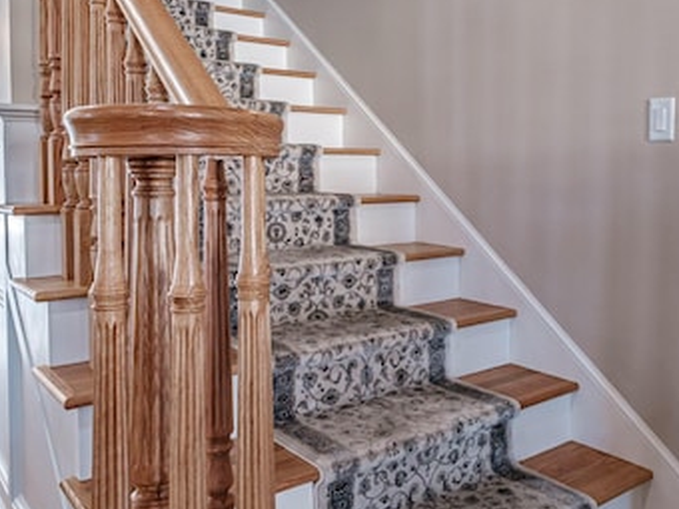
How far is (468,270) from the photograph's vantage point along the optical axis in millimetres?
2309

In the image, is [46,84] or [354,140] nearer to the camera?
[46,84]

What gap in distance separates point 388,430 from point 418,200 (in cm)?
106

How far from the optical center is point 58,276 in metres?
1.88

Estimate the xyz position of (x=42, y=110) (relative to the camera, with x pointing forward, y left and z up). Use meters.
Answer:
(1.94, 0.82, 0.41)

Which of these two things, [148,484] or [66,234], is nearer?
[148,484]

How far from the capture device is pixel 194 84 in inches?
37.4

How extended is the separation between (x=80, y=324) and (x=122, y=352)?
89 centimetres

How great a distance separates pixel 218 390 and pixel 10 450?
1440mm

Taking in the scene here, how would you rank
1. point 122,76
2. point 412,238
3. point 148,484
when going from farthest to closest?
point 412,238, point 122,76, point 148,484

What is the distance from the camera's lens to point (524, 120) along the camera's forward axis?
80.7 inches

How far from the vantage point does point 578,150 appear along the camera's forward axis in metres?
1.88

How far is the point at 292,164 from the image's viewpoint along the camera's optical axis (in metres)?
2.55

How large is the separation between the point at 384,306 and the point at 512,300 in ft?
1.40

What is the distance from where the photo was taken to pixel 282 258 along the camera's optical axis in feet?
7.04

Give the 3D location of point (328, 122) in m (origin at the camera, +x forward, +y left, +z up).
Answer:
(2.86, 0.04, 0.58)

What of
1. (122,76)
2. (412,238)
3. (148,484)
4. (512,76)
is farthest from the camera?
(412,238)

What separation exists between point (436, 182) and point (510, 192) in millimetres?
369

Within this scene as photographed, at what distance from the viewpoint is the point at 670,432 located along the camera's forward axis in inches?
67.1

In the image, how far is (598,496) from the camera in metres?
1.65

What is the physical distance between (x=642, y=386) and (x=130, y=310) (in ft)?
4.71

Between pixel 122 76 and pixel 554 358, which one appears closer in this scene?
pixel 122 76

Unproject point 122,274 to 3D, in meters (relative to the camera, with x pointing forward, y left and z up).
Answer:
(0.89, 0.27, -0.02)
